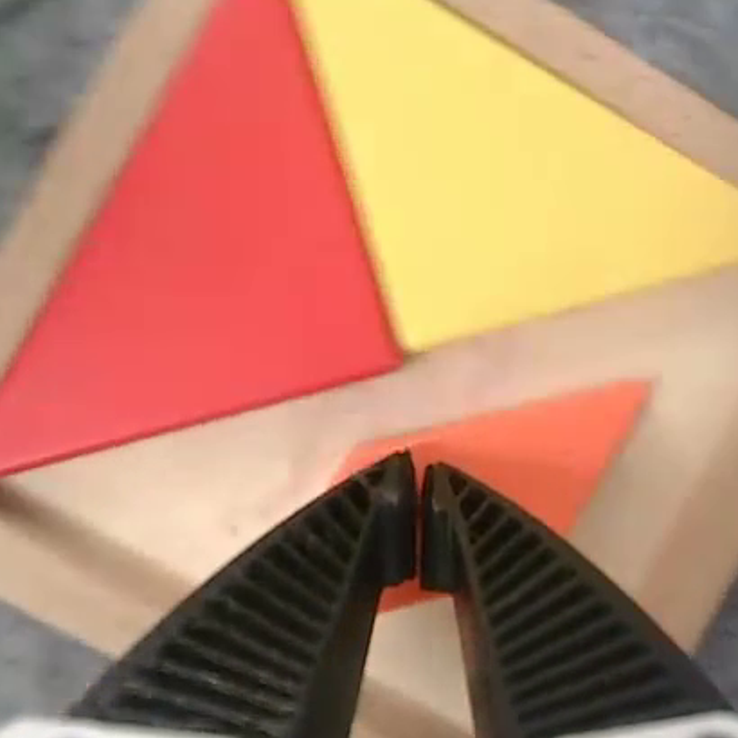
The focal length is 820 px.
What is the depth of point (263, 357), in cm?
13.1
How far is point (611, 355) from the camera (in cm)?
13.8
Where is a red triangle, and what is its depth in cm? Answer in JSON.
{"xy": [215, 294], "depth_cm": 13.0}
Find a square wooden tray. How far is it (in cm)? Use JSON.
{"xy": [94, 542], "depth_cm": 13.2}
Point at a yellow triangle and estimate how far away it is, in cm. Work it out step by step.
Pixel: (515, 204)
Endpoints: (392, 317), (547, 70)
Apparent span = sqrt((547 - 392)^2 + (317 - 70)^2) = 292 px
Actual span ≈ 4.7 cm
Distance from the camera = focal length * actual span / apparent span = 820 * 4.7 / 292 = 13.2 cm
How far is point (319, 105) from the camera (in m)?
0.130
